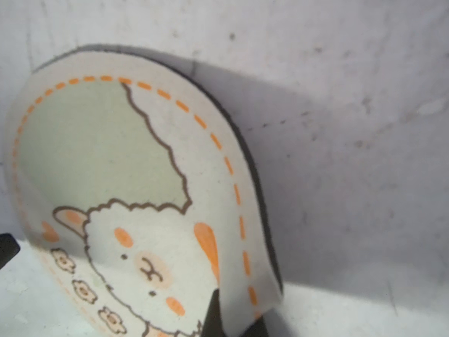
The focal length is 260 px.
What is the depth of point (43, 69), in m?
0.101
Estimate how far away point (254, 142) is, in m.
0.081
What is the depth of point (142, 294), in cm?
14.0
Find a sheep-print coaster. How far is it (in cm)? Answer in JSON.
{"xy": [132, 181], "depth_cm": 10.8}
